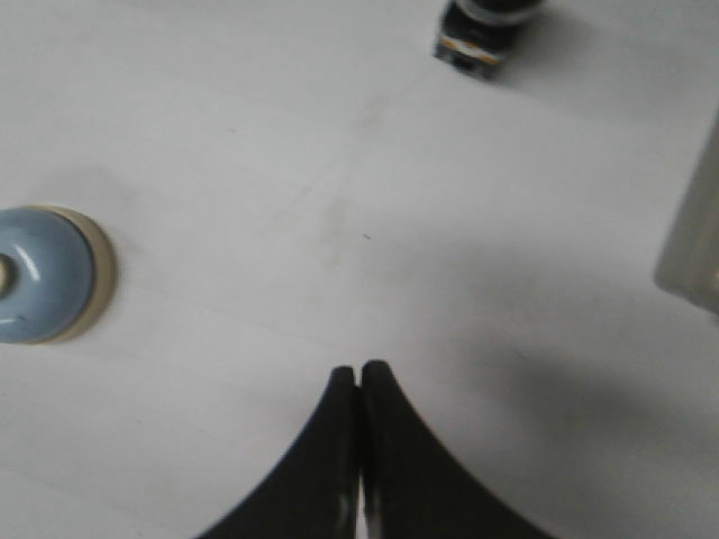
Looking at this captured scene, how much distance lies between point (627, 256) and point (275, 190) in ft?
0.526

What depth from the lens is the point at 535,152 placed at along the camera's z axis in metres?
0.249

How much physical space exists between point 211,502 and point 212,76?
19.5cm

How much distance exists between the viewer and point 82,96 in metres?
0.261

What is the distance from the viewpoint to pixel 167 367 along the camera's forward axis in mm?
256

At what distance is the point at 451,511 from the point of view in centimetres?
6.5

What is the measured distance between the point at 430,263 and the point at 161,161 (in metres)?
0.133

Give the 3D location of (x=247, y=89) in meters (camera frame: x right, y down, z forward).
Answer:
(-0.050, -0.077, 0.256)

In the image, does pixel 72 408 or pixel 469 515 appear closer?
pixel 469 515

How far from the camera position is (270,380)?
0.254 m

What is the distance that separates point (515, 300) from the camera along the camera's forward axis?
249mm

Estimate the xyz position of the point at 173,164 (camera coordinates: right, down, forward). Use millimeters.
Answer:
(-85, -43, 257)

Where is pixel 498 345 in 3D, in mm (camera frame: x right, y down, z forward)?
(64, 40, 249)

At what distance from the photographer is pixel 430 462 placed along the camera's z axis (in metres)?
0.077

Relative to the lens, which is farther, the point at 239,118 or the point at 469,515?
the point at 239,118

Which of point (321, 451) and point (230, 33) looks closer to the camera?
point (321, 451)

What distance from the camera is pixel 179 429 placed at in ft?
0.839

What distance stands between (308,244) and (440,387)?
89 millimetres

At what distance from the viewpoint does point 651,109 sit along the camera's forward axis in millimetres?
247

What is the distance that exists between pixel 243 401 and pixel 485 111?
172 millimetres

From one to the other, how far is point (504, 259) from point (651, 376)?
8.2cm
